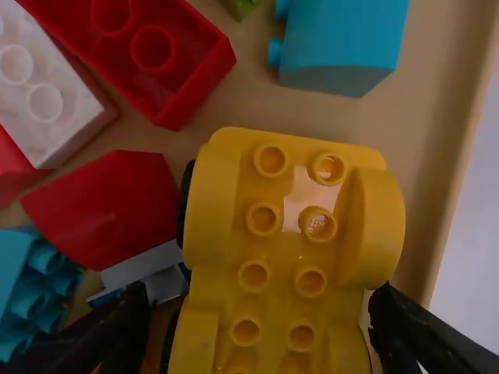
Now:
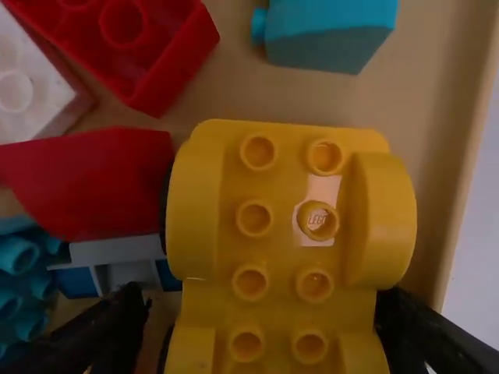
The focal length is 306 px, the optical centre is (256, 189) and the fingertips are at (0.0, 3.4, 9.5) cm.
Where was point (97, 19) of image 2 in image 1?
[129, 44]
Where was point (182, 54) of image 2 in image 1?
[204, 78]
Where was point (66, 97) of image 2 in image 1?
[94, 111]
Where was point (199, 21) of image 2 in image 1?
[221, 51]
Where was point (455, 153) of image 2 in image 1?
[444, 174]
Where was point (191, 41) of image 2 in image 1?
[212, 67]
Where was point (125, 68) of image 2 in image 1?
[149, 86]
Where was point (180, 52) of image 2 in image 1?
[202, 76]
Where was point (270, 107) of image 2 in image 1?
[280, 123]
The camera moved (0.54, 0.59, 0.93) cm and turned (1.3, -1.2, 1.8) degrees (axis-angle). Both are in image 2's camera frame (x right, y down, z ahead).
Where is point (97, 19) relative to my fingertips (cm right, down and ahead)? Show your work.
In image 1: (129, 44)
Lens distortion: small
Without the rotation = (129, 44) rotated by (-1.3, 1.2, -1.8) degrees = (133, 57)
Shift in y = 57 − 19 = 38 px
Pixels from centre = 57 − 189 = -132 px
Depth = (focal length × move down − pixels from centre × move ahead) / shift = (306 × 0.59 − (-132) × 0.93) / 38 = (180.54 − (-122.76)) / 38 = 303.3 / 38 = 8.0 cm
Right of the camera = (x − centre x) × depth / focal length = (97 − 256) × 8.0 / 306 = -4.2 cm
Down from the camera = (y − centre y) × depth / focal length = (19 − 189) × 8.0 / 306 = -4.4 cm
From the fingertips = (right, down, depth) − fingertips = (-4.2, -4.4, 8.0) − (0.0, 3.4, 9.5) = (-4.2, -7.8, -1.5) cm
Between the fingers? no
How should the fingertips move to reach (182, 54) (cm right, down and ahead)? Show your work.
In image 1: (204, 78)
Lens distortion: small
Without the rotation = (204, 78) rotated by (-1.3, 1.2, -1.8) degrees = (208, 88)
Shift in y = 88 − 54 = 34 px
Pixels from centre = 88 − 189 = -101 px
Depth = (focal length × move down − pixels from centre × move ahead) / shift = (306 × 0.59 − (-101) × 0.93) / 34 = (180.54 − (-93.93)) / 34 = 274.47 / 34 = 8.1 cm
Right of the camera = (x − centre x) × depth / focal length = (182 − 256) × 8.1 / 306 = -2.0 cm
Down from the camera = (y − centre y) × depth / focal length = (54 − 189) × 8.1 / 306 = -3.6 cm
From the fingertips = (right, down, depth) − fingertips = (-2.0, -3.6, 8.1) − (0.0, 3.4, 9.5) = (-2.0, -7.0, -1.4) cm
Between the fingers? no
